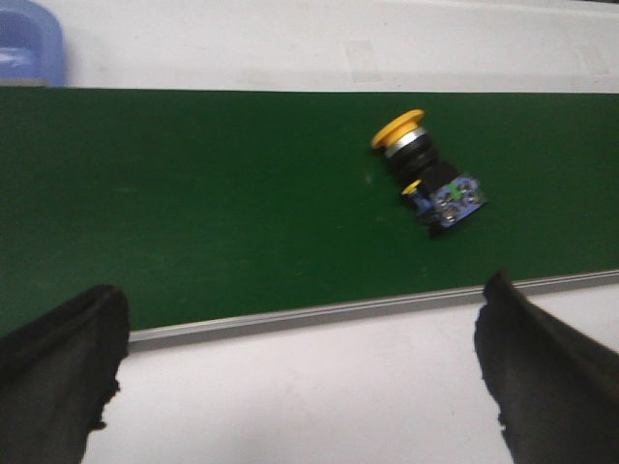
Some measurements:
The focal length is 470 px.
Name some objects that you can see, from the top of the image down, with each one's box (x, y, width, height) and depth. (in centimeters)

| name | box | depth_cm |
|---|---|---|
| blue plastic bin | [0, 0, 65, 86] | 35.8 |
| green board | [0, 89, 619, 244] | 28.6 |

